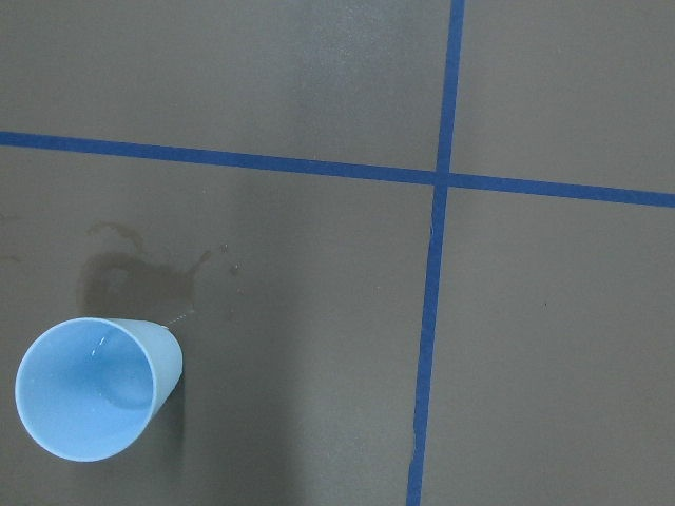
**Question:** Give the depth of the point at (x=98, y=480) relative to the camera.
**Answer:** 34.2 cm.

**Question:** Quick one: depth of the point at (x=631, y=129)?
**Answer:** 35.4 cm.

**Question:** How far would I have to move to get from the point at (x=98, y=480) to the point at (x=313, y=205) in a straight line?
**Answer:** 24.7 cm

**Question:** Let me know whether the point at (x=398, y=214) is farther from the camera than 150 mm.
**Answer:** yes

